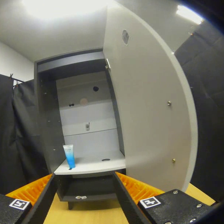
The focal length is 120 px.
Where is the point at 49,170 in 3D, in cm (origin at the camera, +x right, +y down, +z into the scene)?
(-25.5, 28.4, 40.0)

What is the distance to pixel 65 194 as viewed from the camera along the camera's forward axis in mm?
459

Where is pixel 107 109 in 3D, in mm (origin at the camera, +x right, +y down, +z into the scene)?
(-26, -18, 769)

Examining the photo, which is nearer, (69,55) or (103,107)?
(69,55)

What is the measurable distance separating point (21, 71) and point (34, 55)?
2.009ft

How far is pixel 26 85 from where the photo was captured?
115.6 cm

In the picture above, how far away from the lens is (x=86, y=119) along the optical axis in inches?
29.33

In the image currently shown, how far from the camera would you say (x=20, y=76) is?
1.571 metres

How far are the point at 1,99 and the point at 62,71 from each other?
3.021 ft

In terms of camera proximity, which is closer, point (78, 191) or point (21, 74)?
point (78, 191)

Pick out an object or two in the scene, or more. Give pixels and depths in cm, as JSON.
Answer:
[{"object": "cabinet", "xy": [83, 134], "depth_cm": 72.6}]

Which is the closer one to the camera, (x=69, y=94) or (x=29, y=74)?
(x=69, y=94)

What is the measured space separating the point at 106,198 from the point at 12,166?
3.032ft

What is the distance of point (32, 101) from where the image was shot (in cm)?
108.7

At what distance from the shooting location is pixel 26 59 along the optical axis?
182.8 centimetres

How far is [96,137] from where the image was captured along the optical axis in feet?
2.400

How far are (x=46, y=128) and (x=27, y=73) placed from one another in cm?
211.3

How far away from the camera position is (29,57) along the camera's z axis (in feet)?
6.257
